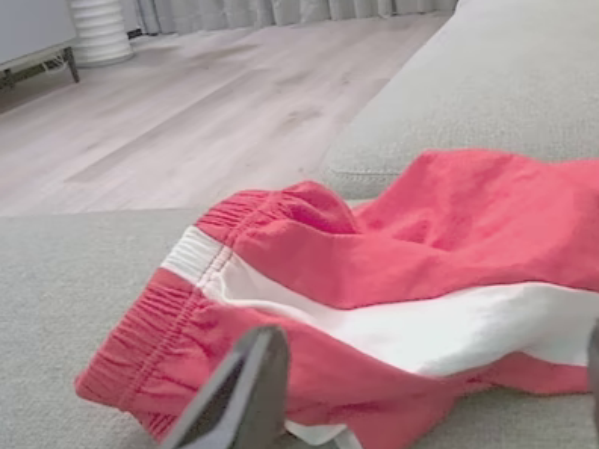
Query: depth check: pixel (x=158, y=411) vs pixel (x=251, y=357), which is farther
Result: pixel (x=158, y=411)
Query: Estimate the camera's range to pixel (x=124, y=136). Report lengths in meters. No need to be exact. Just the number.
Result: 2.3
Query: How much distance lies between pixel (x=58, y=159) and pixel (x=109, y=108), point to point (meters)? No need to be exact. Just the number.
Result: 0.5
